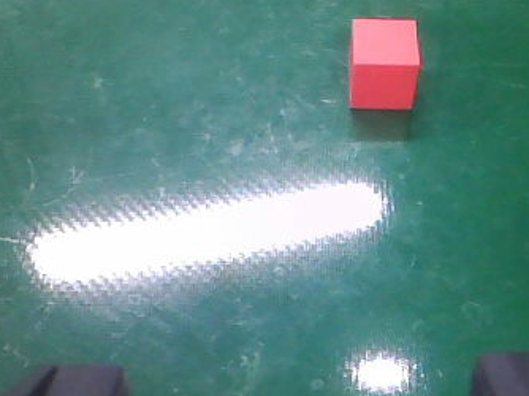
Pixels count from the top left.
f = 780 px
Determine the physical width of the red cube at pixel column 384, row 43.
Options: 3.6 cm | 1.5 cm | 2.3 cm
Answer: 3.6 cm
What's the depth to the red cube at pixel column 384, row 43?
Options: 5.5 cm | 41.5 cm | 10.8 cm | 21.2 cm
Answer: 41.5 cm
